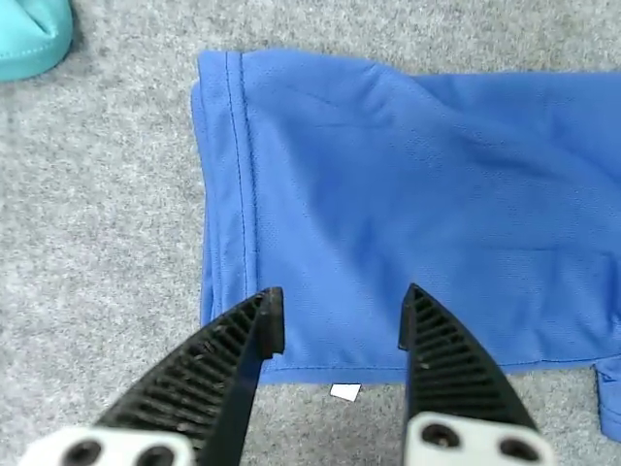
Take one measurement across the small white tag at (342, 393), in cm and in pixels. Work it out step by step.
True span ~ 1.4 cm
Edge pixels: (330, 393), (358, 393)
Span in pixels = 358 - 330 = 28 px
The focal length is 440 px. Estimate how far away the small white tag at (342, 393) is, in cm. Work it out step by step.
Depth = focal length * true span / span in pixels = 440 * 1.4 / 28 = 22.0 cm
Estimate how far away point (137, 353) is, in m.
0.213
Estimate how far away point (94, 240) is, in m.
0.205
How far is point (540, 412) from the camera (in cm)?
23.4
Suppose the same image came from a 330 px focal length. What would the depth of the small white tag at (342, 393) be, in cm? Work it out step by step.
Depth = focal length * true span / span in pixels = 330 * 1.4 / 28 = 16.5 cm
